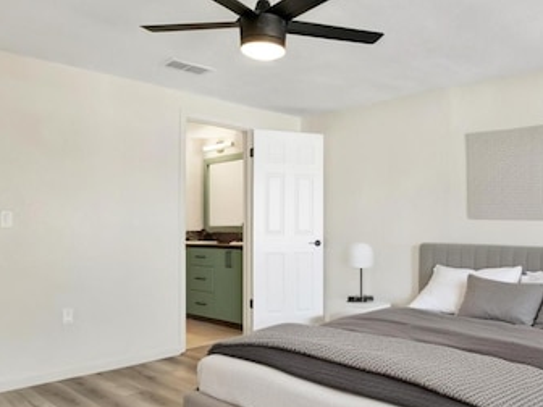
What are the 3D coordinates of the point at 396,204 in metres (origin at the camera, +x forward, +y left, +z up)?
(4.69, -1.21, -0.01)

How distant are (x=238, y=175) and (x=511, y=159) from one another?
3730mm

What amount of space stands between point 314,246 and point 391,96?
1.67m

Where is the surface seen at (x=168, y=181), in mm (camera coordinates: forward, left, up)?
(4666, 876, 186)

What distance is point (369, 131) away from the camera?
196 inches

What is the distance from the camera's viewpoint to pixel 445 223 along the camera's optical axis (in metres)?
4.28

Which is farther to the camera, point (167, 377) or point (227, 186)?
point (227, 186)

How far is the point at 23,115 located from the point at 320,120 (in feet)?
9.18

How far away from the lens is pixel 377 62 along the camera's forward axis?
3.71 metres

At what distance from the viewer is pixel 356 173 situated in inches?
200

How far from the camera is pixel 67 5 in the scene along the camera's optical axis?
3.01 m

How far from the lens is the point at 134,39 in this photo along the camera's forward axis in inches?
137

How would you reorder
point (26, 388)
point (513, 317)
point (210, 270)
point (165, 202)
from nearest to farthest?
point (513, 317), point (26, 388), point (165, 202), point (210, 270)

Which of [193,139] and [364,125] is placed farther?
[193,139]

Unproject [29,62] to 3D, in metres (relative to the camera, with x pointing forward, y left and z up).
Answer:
(3.98, 1.70, 1.01)

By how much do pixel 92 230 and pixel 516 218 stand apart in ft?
11.1

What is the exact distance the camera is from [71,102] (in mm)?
4165

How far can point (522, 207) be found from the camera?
3743 millimetres

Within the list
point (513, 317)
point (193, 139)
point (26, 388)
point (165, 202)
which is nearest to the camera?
point (513, 317)

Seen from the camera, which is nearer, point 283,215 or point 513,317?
point 513,317

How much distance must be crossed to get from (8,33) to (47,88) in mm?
601

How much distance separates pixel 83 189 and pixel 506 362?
3.37 meters

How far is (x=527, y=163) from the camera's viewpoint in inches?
146
